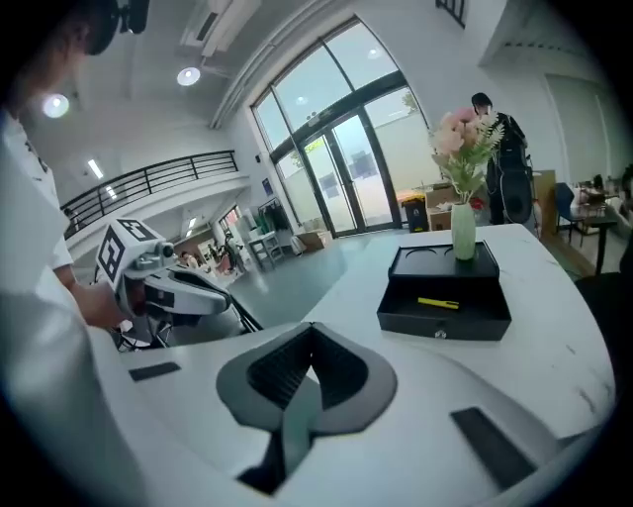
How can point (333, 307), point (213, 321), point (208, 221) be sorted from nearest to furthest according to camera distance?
point (333, 307) → point (213, 321) → point (208, 221)

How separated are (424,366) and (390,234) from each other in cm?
287.7

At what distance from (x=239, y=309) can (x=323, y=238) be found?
8.794ft

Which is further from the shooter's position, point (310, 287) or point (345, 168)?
point (345, 168)

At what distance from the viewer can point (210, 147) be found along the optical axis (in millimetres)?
3444

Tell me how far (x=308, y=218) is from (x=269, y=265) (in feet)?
5.404

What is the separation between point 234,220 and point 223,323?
5.136 meters

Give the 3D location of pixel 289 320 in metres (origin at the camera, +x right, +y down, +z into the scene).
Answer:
(-0.295, 0.808, 1.583)

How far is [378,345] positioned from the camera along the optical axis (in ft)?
0.846

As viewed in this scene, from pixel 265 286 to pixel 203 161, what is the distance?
4.027 meters

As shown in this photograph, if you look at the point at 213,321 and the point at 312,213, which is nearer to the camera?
the point at 213,321

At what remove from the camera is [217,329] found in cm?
76.8

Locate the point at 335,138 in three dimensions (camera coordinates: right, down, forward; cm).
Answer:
(43.2, -233.9, 268.9)

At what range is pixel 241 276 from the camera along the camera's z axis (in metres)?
3.872

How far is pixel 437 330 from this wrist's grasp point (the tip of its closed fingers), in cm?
25.8

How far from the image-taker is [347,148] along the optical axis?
267.6 cm

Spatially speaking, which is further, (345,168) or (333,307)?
(345,168)

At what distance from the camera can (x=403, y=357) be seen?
0.693ft

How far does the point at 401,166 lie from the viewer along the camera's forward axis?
7.599 ft

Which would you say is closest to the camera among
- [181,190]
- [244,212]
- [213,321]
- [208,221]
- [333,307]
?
[333,307]

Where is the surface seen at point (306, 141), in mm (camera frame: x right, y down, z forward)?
(-212, -2511, 3005)

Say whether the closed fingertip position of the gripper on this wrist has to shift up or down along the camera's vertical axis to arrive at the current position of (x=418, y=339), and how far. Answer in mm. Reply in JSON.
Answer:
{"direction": "down", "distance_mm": 122}

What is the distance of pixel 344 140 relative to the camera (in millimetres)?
2624

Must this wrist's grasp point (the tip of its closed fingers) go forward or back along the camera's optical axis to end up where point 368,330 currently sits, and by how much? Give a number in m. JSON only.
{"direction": "forward", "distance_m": 0.196}

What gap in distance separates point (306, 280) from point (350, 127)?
3.057 m

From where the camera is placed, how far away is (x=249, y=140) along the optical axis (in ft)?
11.328

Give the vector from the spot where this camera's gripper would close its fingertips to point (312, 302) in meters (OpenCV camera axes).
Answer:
(-0.033, 0.600, 1.655)
